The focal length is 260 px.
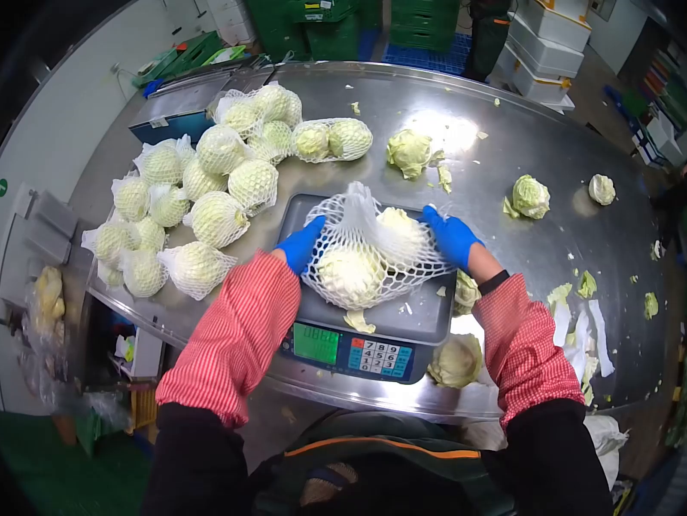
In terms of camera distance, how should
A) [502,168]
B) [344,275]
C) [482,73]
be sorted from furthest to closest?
[482,73]
[502,168]
[344,275]

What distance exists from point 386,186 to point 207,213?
1.472 ft

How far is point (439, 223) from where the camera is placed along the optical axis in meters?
0.360

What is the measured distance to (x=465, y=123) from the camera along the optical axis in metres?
0.687

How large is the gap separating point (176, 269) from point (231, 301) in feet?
1.088

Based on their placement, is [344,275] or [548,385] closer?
[548,385]

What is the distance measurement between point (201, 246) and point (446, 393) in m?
0.644

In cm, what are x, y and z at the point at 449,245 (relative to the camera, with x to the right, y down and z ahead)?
(14.6, -1.9, 34.6)

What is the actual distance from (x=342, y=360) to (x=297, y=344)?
0.093 metres

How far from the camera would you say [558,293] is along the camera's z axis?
0.485m

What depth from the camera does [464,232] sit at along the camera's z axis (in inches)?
13.57

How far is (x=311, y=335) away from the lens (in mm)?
482

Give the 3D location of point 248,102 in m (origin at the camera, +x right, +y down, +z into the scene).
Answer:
(-0.258, -0.417, 0.583)

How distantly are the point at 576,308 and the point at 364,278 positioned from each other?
0.591 metres

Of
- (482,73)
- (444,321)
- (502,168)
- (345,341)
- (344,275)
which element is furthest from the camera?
(482,73)

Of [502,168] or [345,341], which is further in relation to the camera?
[502,168]

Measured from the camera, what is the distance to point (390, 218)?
0.388 m

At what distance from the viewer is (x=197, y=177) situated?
23.69 inches

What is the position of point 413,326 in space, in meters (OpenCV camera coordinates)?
(0.118, 0.115, 0.424)

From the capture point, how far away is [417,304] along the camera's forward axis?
434 millimetres

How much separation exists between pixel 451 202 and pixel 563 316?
1.325 feet

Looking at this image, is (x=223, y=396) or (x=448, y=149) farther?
(x=448, y=149)

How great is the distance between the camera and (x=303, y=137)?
0.606 metres
